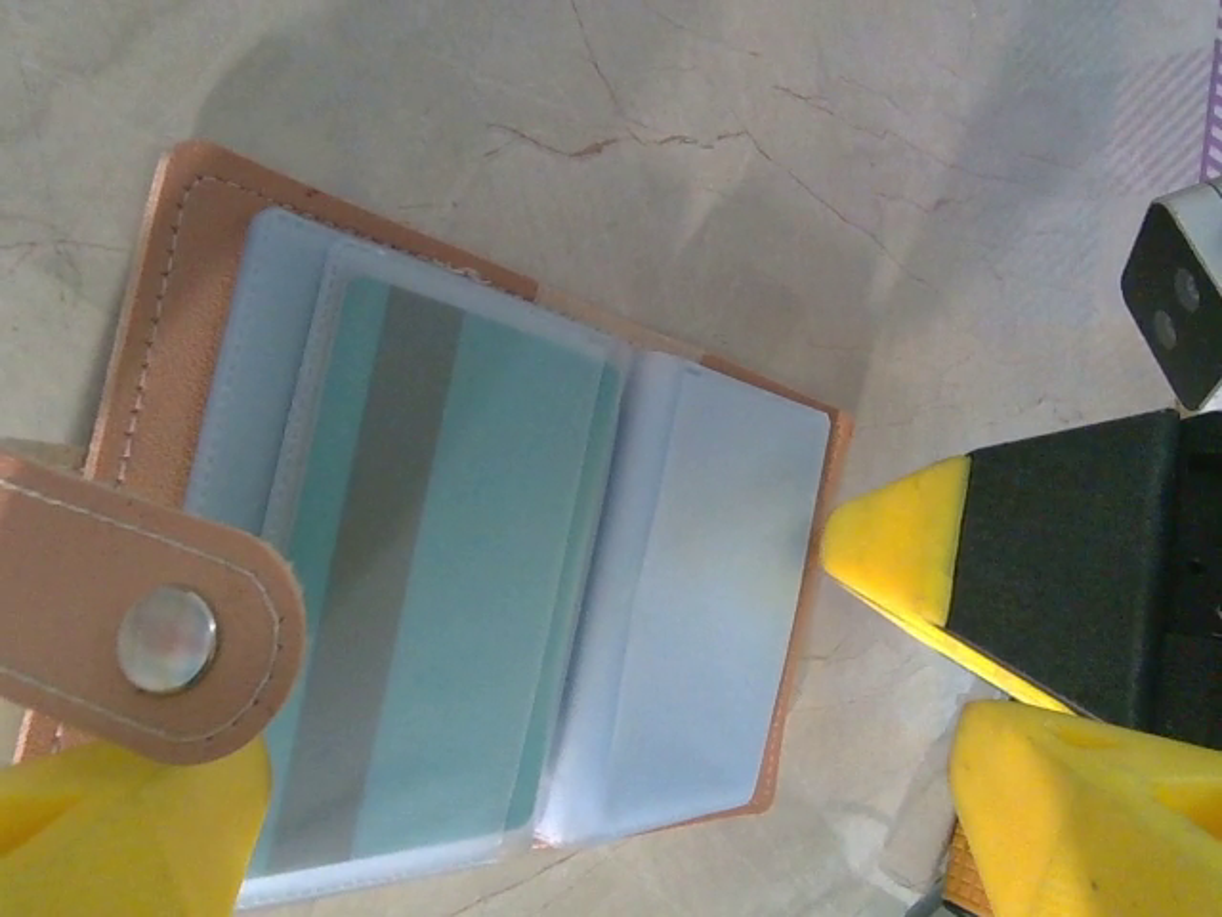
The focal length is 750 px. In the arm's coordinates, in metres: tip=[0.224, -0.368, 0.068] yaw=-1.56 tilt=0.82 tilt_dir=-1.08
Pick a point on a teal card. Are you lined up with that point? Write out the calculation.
Teal card: pixel (451, 574)
Spot straight below the gripper: (447, 665)
Gap right in the image ≈ 0.000 m
Gap up in the image ≈ 0.015 m
Image right, in the arm's axes = (cos(yaw), sin(yaw)) = (cos(-1.56), sin(-1.56)) = (0.011, -1.000)
Image up, in the arm's axes = (-sin(yaw), cos(yaw)) = (1.000, 0.011)
Move = gap right · image right + gap up · image up = 0.000 · (0.011, -1.000) + 0.015 · (1.000, 0.011) = (0.015, 0.000) m
Goal = tip + move = (0.224, -0.368) + (0.015, 0.000) = (0.239, -0.368) m
Length of the move = √(0.015² + 0.000²) = 0.015 m
Lined up (within 0.02 m)? 0.015 < 0.02, so yes
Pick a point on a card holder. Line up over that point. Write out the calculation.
Card holder: pixel (191, 287)
Spot straight below the gripper: (447, 665)
Gap right in the image ≈ -0.032 m
Gap up in the image ≈ 0.057 m
Image right, in the arm's axes = (cos(yaw), sin(yaw)) = (cos(-1.56), sin(-1.56)) = (0.011, -1.000)
Image up, in the arm's axes = (-sin(yaw), cos(yaw)) = (1.000, 0.011)
Move = gap right · image right + gap up · image up = -0.032 · (0.011, -1.000) + 0.057 · (1.000, 0.011) = (0.057, 0.033) m
Goal = tip + move = (0.224, -0.368) + (0.057, 0.033) = (0.281, -0.335) m
Length of the move = √(0.057² + 0.033²) = 0.066 m
Already lined up (within 0.02 m)? 0.066 ≥ 0.02, so no
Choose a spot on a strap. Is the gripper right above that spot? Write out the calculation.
Strap: pixel (153, 612)
Spot straight below the gripper: (447, 665)
Gap right in the image ≈ -0.046 m
Gap up in the image ≈ 0.024 m
Image right, in the arm's axes = (cos(yaw), sin(yaw)) = (cos(-1.56), sin(-1.56)) = (0.011, -1.000)
Image up, in the arm's axes = (-sin(yaw), cos(yaw)) = (1.000, 0.011)
Move = gap right · image right + gap up · image up = -0.046 · (0.011, -1.000) + 0.024 · (1.000, 0.011) = (0.023, 0.046) m
Goal = tip + move = (0.224, -0.368) + (0.023, 0.046) = (0.247, -0.322) m
Length of the move = √(0.023² + 0.046²) = 0.051 m
Lined up (within 0.02 m)? 0.051 ≥ 0.02, so no
